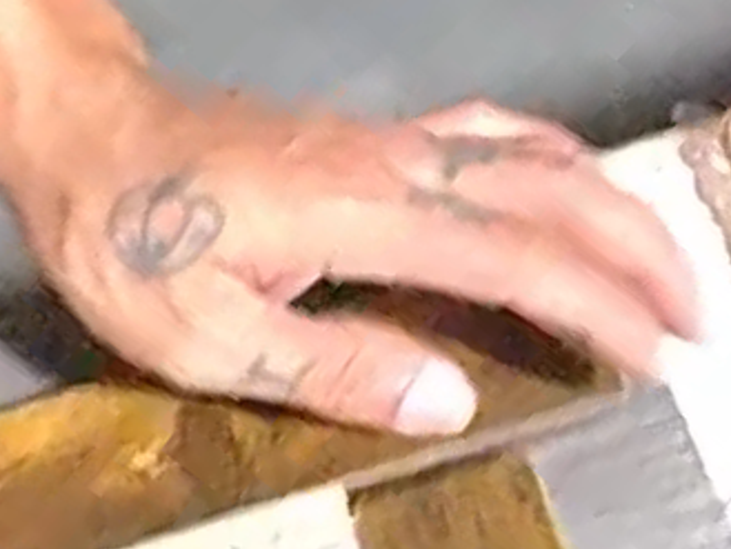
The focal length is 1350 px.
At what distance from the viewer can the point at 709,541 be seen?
1.085ft

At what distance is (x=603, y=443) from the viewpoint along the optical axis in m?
0.34

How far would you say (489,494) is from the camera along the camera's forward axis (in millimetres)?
324

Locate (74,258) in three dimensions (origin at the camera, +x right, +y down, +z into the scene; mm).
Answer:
(-64, -3, 301)

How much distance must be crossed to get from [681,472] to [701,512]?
1.1 cm

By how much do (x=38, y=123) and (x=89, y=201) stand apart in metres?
0.03

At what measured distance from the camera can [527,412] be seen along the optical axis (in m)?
0.33

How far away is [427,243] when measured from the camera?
292 mm

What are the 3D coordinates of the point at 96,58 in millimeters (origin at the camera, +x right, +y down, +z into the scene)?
(-63, -50, 318)

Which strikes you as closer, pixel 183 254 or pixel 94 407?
pixel 183 254

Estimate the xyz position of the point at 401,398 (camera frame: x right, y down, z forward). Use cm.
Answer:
(0.8, 2.8, 30.4)

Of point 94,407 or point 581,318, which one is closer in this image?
point 581,318

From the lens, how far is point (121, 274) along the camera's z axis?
29.6cm

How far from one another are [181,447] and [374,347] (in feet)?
0.20

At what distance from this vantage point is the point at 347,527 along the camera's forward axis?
317 mm

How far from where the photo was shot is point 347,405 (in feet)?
0.99

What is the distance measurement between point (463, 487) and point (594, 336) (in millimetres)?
55

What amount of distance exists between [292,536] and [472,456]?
0.05m

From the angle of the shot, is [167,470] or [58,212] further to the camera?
[167,470]

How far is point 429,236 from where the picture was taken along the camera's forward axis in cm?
29.1

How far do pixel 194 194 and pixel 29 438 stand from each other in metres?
0.09
